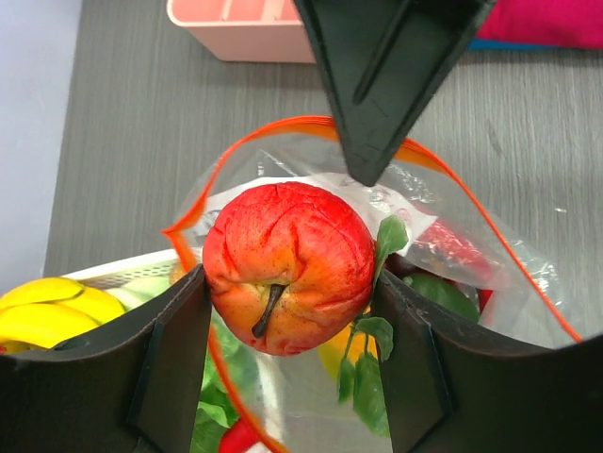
The estimated distance from the red toy fruit at [287, 269] to the spot at pixel [493, 93] is 34 cm.
The camera is separated from the red toy fruit at [287, 269] by 12 cm.
From where the picture was taken, the spot at pixel [493, 93] is about 36 cm away.
